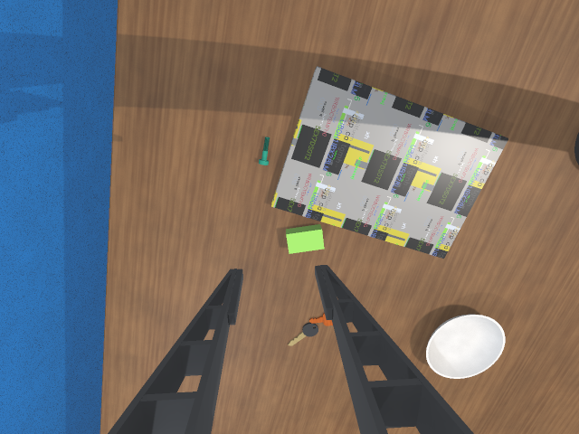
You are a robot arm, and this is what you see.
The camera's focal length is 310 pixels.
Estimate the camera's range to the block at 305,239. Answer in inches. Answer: 14.9 in
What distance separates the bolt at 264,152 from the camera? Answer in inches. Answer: 13.8 in
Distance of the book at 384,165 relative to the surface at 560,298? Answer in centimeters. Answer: 33.8 cm
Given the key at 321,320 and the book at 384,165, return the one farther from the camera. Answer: the key
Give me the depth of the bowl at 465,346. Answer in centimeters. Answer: 46.1 cm
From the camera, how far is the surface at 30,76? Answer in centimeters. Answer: 52.4 cm
